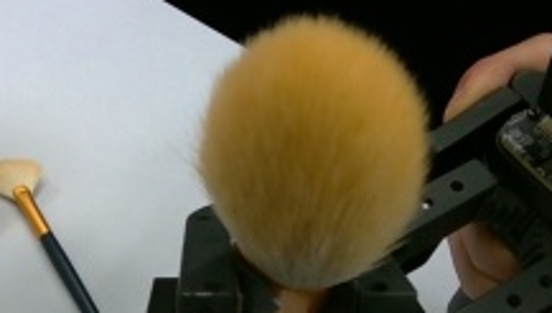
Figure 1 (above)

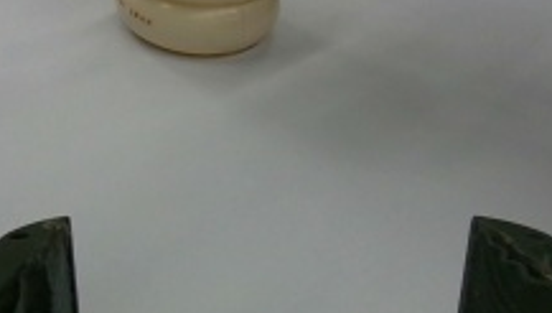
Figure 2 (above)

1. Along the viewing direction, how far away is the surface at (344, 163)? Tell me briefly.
Roughly 0.287 m.
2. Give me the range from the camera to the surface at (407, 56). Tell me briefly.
The camera is 0.383 m from the surface at (407, 56).
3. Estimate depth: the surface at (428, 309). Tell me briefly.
Depth: 0.225 m.
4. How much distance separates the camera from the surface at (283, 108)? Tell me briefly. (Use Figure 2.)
Depth: 0.316 m.
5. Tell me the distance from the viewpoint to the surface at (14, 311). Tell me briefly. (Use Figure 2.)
Roughly 0.070 m from the viewpoint.
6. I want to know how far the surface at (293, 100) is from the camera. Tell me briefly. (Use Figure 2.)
About 0.323 m from the camera.
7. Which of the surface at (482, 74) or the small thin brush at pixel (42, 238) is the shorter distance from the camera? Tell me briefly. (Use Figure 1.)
The surface at (482, 74).
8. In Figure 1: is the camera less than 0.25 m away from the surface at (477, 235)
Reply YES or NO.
YES
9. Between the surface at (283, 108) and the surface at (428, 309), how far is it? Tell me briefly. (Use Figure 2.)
Around 0.139 m.
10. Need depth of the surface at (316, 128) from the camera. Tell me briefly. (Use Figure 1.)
Approximately 0.058 m.
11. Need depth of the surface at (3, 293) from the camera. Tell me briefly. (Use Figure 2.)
Depth: 0.069 m.
